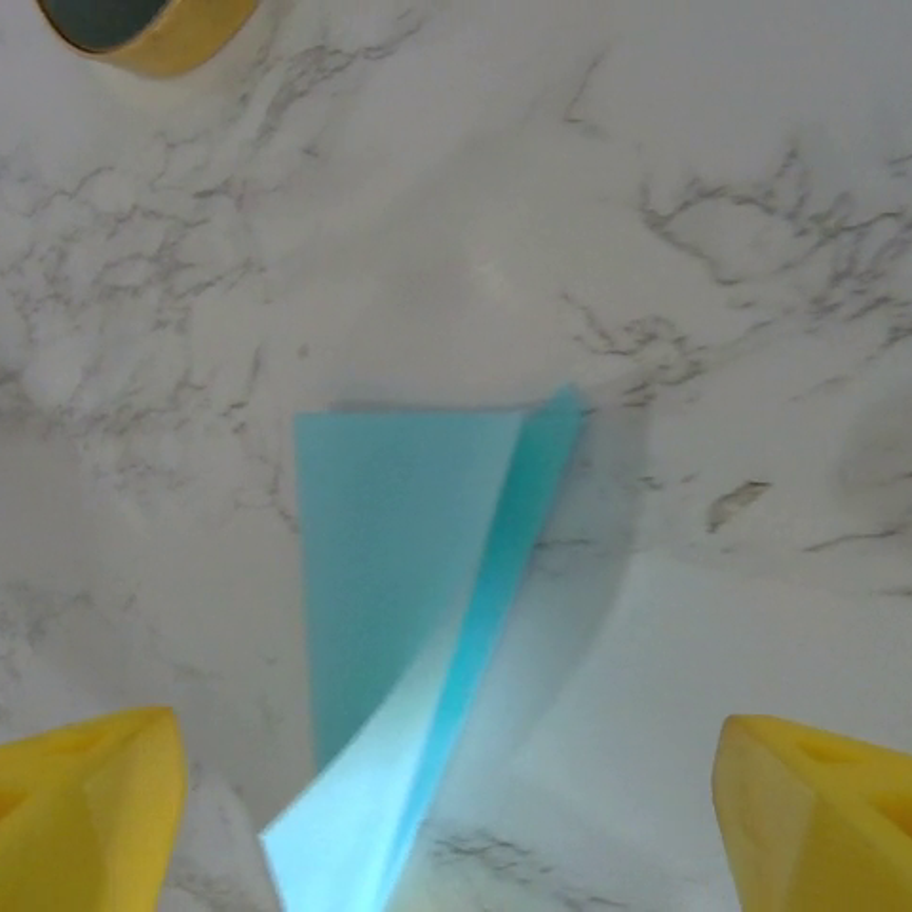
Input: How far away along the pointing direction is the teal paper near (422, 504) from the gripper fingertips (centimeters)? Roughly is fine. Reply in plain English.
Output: I'd say 10 cm.
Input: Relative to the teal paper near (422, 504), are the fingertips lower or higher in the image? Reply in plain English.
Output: The fingertips are lower in the image.
